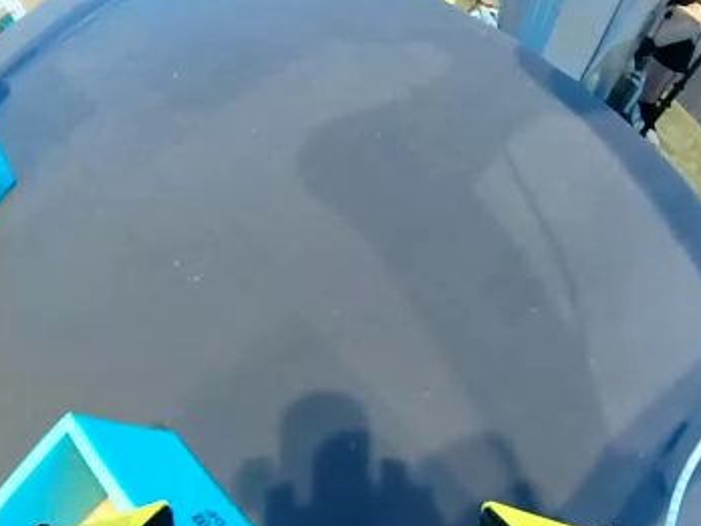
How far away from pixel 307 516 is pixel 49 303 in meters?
0.330

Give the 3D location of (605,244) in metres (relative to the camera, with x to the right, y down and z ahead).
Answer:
(0.263, -0.031, 0.388)

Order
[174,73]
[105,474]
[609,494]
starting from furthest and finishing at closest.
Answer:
[174,73] → [609,494] → [105,474]

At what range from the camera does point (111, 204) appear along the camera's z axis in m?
0.406

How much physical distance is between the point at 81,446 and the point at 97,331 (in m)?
0.199

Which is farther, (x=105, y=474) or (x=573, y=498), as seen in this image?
(x=573, y=498)

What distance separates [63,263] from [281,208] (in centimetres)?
23.9

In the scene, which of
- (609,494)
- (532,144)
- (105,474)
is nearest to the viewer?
(105,474)

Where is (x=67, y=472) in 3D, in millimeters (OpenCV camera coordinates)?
(-176, 121, 197)

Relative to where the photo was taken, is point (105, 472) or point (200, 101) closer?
point (105, 472)

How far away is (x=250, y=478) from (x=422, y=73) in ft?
1.557

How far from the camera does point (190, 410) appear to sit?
1.037 ft

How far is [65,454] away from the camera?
18.5 cm

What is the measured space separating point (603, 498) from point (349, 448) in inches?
9.21

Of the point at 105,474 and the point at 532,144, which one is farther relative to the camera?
the point at 532,144

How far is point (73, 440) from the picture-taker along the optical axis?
176 mm

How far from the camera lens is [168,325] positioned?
348 millimetres

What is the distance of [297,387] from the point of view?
32.5 cm

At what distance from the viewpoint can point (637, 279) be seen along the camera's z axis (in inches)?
14.69

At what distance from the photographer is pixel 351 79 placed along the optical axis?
477 mm

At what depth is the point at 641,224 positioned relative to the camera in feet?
1.320

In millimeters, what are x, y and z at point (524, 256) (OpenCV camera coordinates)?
(163, -11, 378)

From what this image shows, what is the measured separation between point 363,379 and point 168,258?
0.212m
